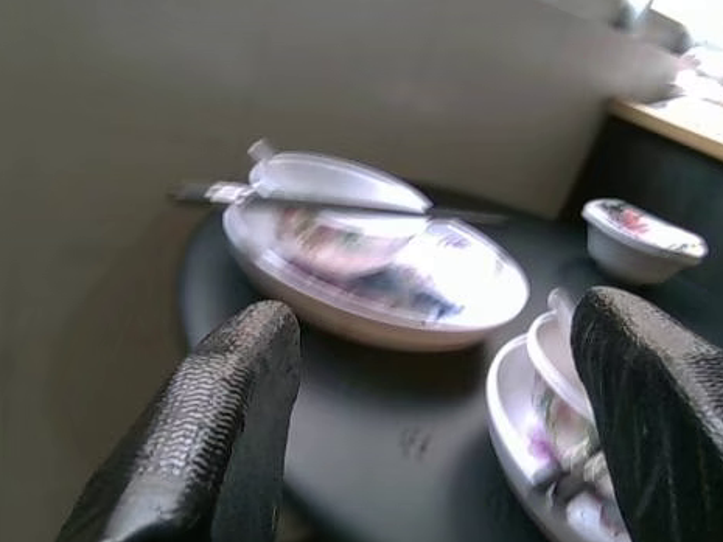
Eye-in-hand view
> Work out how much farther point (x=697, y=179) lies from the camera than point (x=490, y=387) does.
0.486m
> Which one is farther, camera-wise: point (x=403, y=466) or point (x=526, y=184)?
Point (x=526, y=184)
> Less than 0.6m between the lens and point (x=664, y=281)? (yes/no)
No
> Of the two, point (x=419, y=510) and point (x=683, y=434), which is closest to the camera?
Point (x=683, y=434)
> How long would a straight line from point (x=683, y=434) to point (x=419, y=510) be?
0.231m
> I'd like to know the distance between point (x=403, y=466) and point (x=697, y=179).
0.690m
